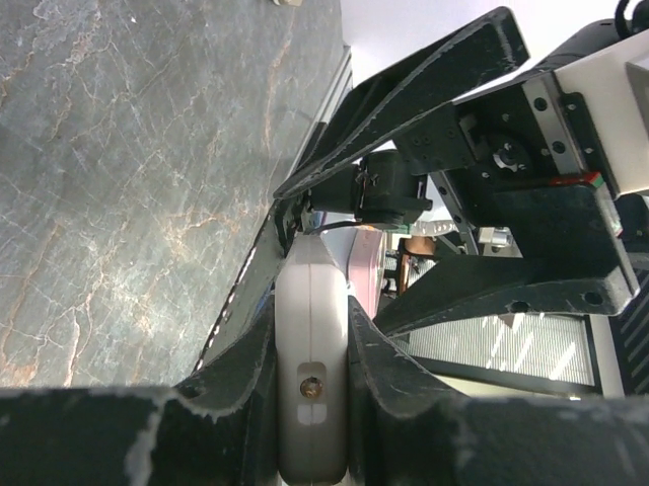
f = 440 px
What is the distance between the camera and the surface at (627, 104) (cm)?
16.1 centimeters, roughly.
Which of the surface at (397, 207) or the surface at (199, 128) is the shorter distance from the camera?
I'd say the surface at (199, 128).
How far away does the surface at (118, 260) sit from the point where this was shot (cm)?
The surface at (118, 260) sits about 23.7 centimeters away.
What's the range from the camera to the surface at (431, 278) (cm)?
Estimated at 25.1 centimeters.
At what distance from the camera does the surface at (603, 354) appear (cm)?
Maybe 398.8 centimeters.
